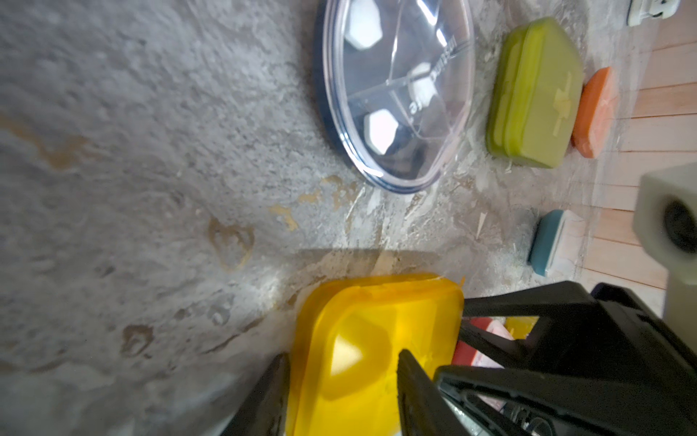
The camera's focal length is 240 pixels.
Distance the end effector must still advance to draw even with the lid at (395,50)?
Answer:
roughly 1.5 in
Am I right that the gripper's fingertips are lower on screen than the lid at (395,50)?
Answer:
yes
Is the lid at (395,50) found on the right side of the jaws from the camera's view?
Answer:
yes
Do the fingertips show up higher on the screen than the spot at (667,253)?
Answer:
no
